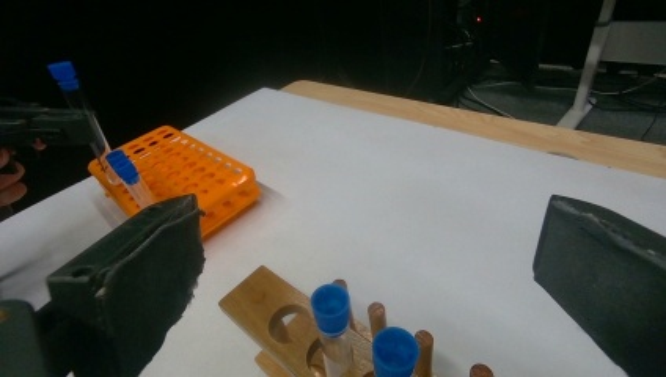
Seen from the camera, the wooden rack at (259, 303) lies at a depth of 0.19 metres.
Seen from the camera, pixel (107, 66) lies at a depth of 0.95 metres.
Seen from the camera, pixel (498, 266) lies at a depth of 0.28 metres.
